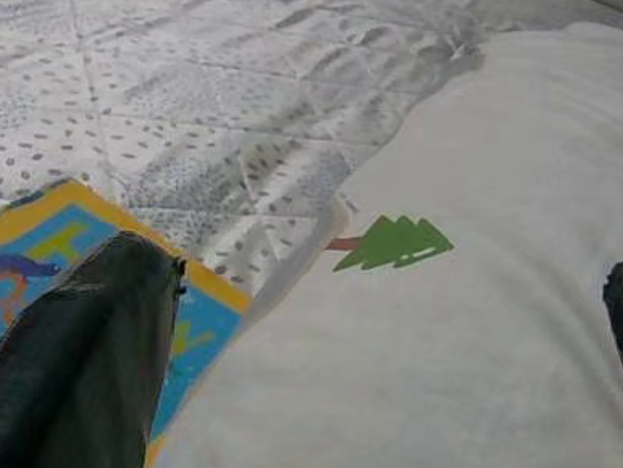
Estimate the camera's range to the spot at pixel (457, 10). No need to be exact. Tell me briefly.
Answer: 97 centimeters, roughly.
depth of the spot at pixel (520, 410)
No need to be exact. Tell me briefly.
Answer: About 18 centimeters from the camera.
How far do you reckon the spot at pixel (283, 108) is from the spot at pixel (520, 410)? No need to be exact. Tell me briefly.
Answer: Approximately 44 centimeters.
Identify whichever of the spot at pixel (283, 108) and the spot at pixel (254, 270) lies farther from the camera. Answer in a sentence.
Answer: The spot at pixel (283, 108) is the farther one.
For the log: distance between the spot at pixel (62, 208) and the spot at pixel (607, 460)? No need to be exact. Tell me briefly.
Answer: Somewhere around 33 centimeters.
So how far away from us is the spot at pixel (62, 208) in this picture? No need to be exact. Answer in a sentence.
Answer: The depth is 40 centimeters.
